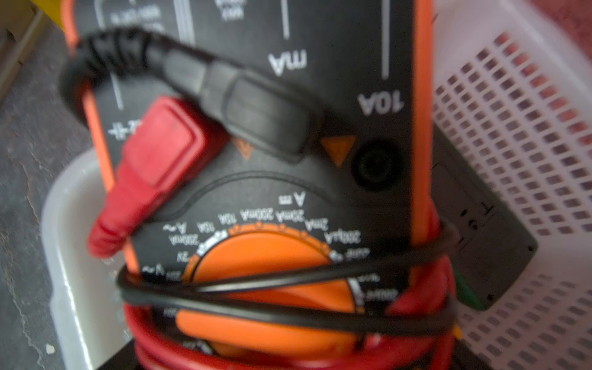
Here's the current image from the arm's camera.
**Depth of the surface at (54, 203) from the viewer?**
12.6 cm.

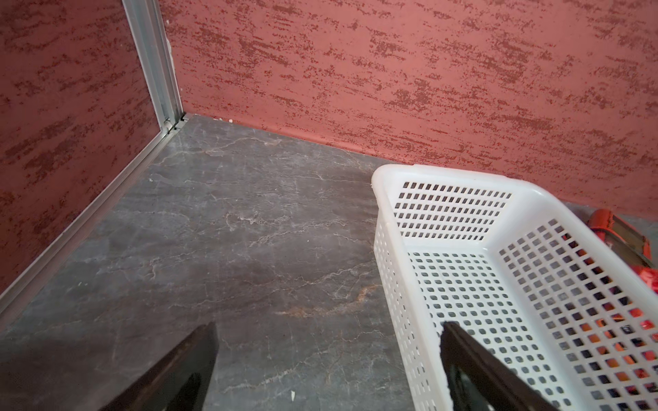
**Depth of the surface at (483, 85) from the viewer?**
39.1 cm.

